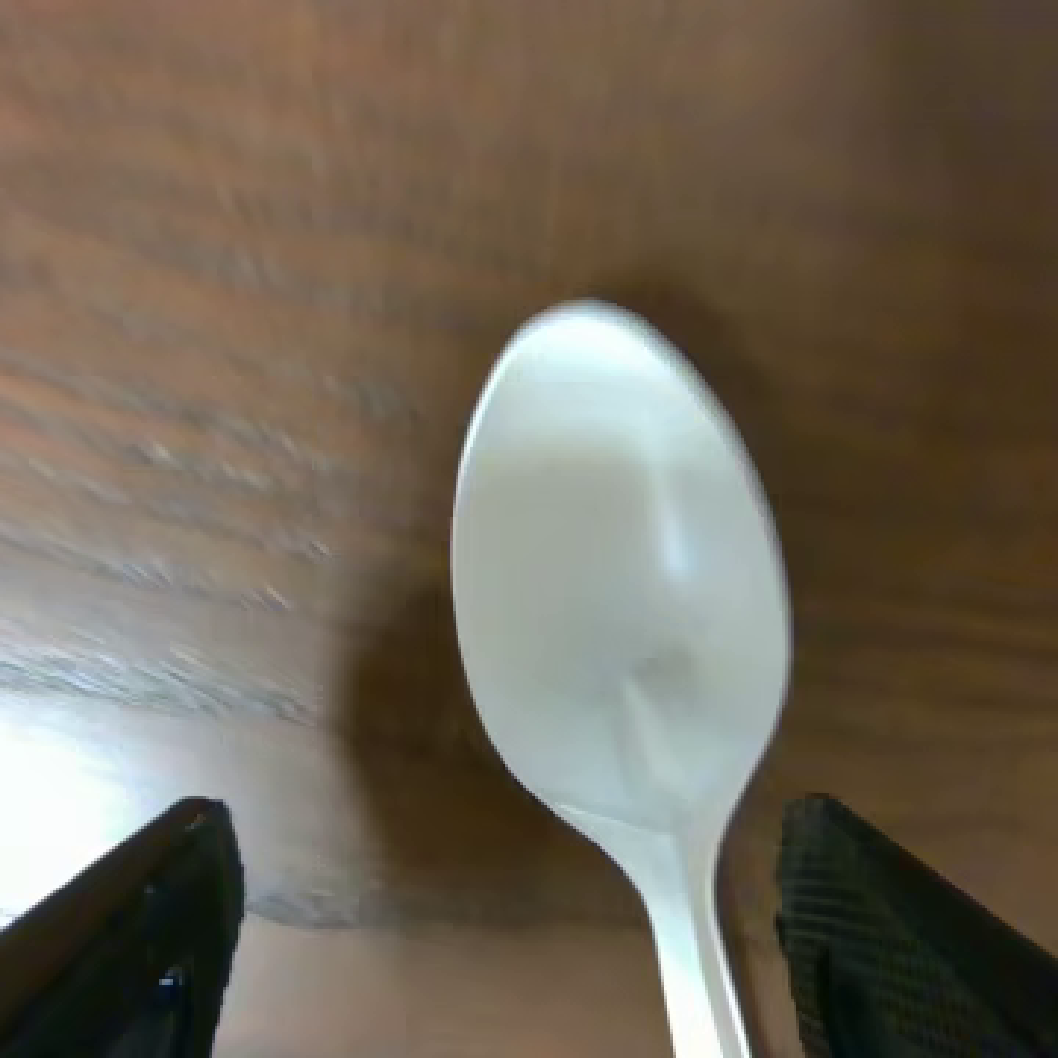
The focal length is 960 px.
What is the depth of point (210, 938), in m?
0.09
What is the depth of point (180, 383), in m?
0.12
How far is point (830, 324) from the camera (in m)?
0.12
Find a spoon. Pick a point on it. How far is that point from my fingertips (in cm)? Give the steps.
Where the fingertips would meet: at (489, 875), depth ≈ 9.5 cm
Spoon: at (621, 577), depth ≈ 11.4 cm
Ahead = object depth − fingertip depth = 11.4 − 9.5 = 1.9 cm
Right of the fingertips ≈ 1.6 cm
Down from the fingertips ≈ -2.9 cm
Straight-line distance = √(ahead² + right² + down²) = √(1.9² + 1.6² + (-2.9)²) = 3.8 cm
